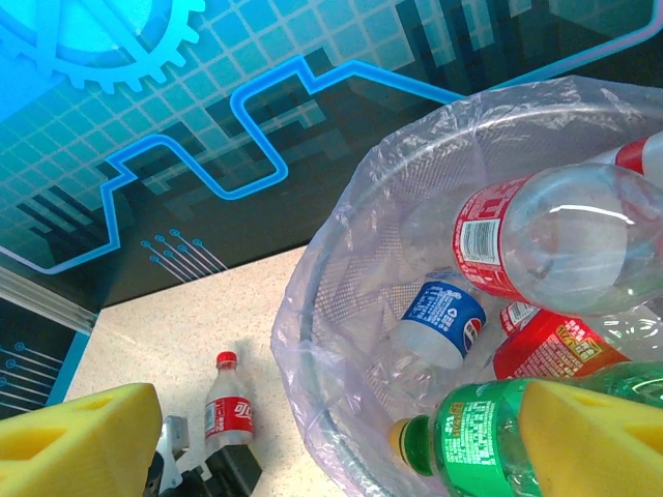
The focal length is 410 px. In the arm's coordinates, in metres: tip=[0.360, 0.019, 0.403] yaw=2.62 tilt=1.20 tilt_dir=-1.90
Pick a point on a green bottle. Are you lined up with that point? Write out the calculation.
Green bottle: at (466, 430)
Going straight down, the gripper lands at: (465, 492)
Error right in the image ≈ 0.008 m
Error up in the image ≈ 0.023 m
Image right, in the arm's axes = (cos(yaw), sin(yaw)) = (cos(2.62), sin(2.62)) = (-0.867, 0.498)
Image up, in the arm's axes = (-sin(yaw), cos(yaw)) = (-0.498, -0.867)
Move = error right × image right + error up × image up = 0.008 × (-0.867, 0.498) + 0.023 × (-0.498, -0.867) = (-0.018, -0.016) m
New position = tip + move = (0.360, 0.019) + (-0.018, -0.016) = (0.342, 0.003) m
Distance to move = √((-0.018)² + (-0.016)²) = 0.024 m
Lined up (within 0.02 m)? 0.024 ≥ 0.02, so no
